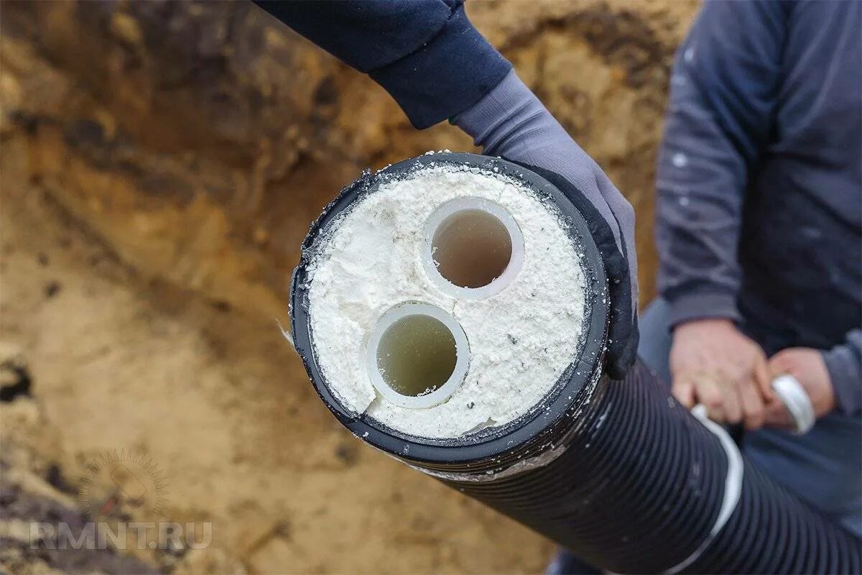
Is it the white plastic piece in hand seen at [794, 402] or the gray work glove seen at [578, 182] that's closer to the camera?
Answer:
the gray work glove
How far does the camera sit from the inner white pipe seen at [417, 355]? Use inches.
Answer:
23.3 inches
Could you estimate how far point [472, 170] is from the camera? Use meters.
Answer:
0.568 meters
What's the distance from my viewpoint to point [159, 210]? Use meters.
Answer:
1.177 meters
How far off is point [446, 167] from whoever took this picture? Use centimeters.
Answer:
56.9 centimeters
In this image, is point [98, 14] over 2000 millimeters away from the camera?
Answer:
no
